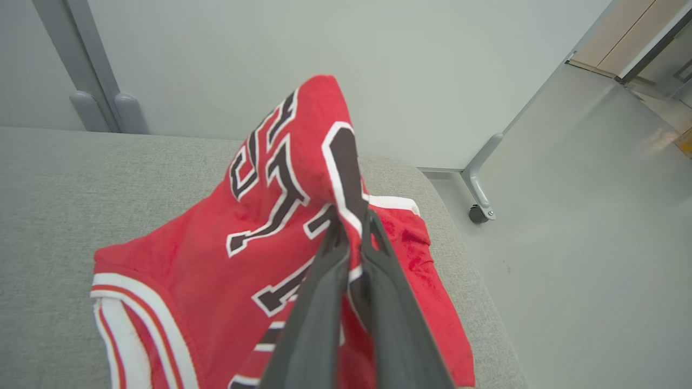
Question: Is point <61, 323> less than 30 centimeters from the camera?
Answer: yes

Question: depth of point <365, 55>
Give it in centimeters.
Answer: Point <365, 55> sits about 53.1 centimeters away.

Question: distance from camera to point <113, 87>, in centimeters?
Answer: Roughly 48.6 centimeters from the viewpoint.

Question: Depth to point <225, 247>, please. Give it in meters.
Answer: The camera is 0.128 meters from point <225, 247>.

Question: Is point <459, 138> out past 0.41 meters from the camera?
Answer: yes

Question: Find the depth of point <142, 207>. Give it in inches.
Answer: Depth: 9.3 inches.

